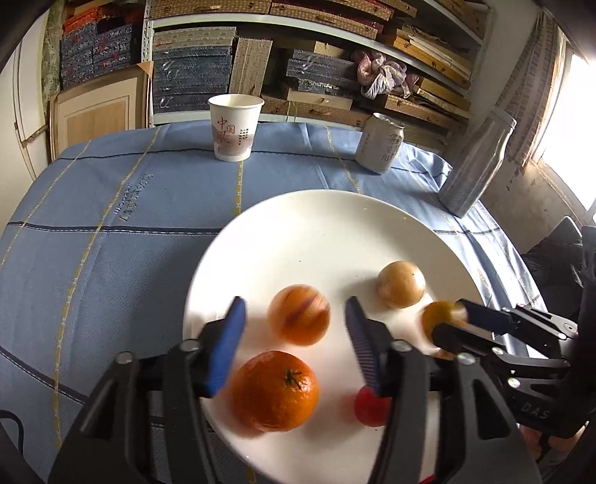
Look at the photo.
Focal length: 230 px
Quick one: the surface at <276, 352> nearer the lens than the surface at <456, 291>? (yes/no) Yes.
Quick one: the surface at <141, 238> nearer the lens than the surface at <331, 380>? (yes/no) No.
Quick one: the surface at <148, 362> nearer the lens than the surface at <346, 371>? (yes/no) Yes.
